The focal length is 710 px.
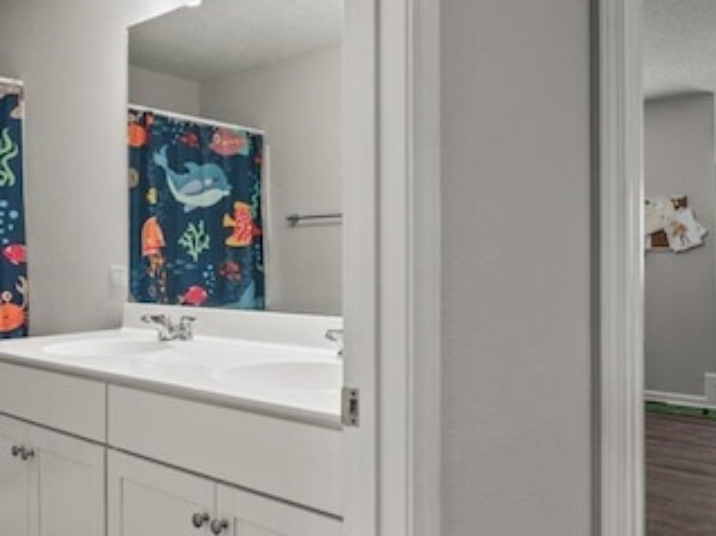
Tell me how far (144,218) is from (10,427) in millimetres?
889

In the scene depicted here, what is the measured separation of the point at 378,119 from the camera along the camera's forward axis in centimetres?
99

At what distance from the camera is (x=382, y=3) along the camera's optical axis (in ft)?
3.23

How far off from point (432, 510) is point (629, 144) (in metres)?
0.81

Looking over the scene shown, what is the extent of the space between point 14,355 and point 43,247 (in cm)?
118

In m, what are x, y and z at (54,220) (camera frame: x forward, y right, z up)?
(3.05, -1.24, 0.20)

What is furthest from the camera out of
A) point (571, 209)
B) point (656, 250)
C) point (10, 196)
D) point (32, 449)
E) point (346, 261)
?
point (656, 250)

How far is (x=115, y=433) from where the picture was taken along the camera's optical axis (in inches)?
66.2

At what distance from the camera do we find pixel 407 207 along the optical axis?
0.97 m

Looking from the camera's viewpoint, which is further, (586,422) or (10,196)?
(10,196)

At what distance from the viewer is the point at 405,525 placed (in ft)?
3.23

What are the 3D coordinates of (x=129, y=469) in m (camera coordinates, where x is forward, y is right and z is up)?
(1.65, -0.50, -0.45)

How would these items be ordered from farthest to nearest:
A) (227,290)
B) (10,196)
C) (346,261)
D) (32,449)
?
(10,196)
(227,290)
(32,449)
(346,261)

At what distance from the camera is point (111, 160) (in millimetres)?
2752

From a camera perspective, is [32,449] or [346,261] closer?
[346,261]

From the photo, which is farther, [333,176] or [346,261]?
[333,176]

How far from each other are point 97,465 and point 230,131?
1.17m

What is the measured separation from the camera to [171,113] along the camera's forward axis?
2607 mm

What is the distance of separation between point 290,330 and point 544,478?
107 centimetres

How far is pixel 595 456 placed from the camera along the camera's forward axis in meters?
1.40

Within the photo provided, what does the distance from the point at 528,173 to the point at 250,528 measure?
2.71ft

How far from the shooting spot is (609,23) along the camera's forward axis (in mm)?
1355

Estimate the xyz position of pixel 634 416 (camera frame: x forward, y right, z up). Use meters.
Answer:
(1.39, 0.55, -0.29)
